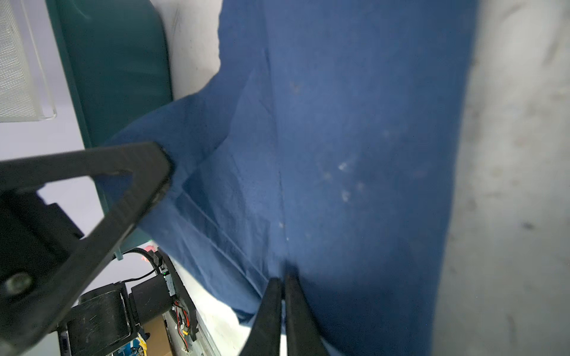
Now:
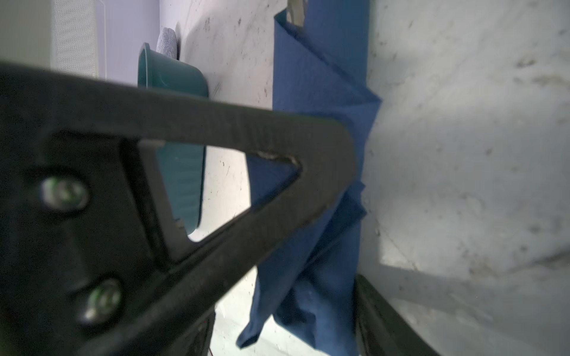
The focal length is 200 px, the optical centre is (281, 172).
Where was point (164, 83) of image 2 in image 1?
[81, 12]
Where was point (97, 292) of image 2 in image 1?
moved
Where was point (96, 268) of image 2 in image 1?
moved
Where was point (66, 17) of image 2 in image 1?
out of view
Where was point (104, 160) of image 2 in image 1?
moved
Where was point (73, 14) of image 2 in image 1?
out of view
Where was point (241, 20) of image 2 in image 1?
out of view
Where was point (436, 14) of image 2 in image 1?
out of view
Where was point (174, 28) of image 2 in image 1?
out of view
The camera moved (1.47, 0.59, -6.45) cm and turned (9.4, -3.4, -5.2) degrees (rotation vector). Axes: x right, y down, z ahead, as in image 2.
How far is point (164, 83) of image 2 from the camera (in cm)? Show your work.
Same point in image 1: (81, 12)
Lens distortion: small, but non-square pixels can throw off triangulation
Estimated depth ≈ 20.9 cm
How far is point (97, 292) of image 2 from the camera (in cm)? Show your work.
Same point in image 1: it moved, so can't triangulate
Estimated depth ≈ 4.1 cm
